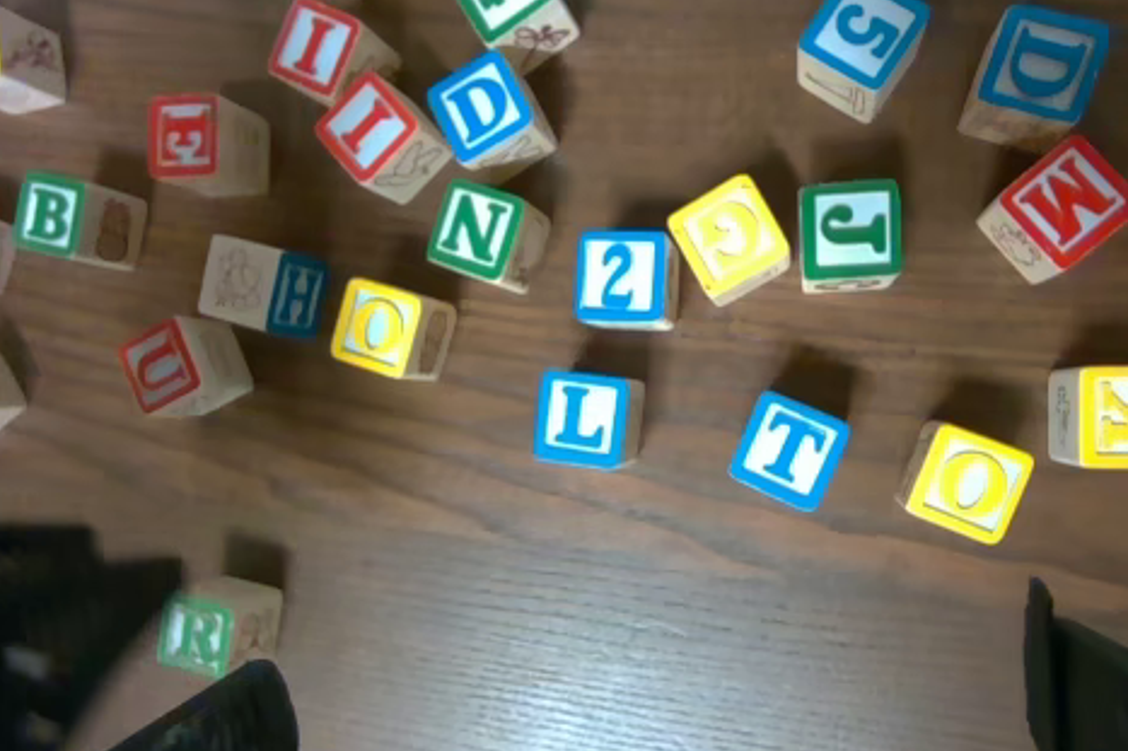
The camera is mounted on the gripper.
Question: Set the gripper width for the blue-lettered cube at (798, 438): how wide is it (m)? Number only.
Answer: 0.030

Question: Set the gripper width for the yellow block at (974, 472): how wide is it (m)? Number only.
Answer: 0.030

Question: the depth at the blue-lettered cube at (798, 438) (m)? Number only.
Answer: 0.248

Question: How far is the yellow block at (974, 472) from where the picture was taken (m)? Number only.
Answer: 0.238

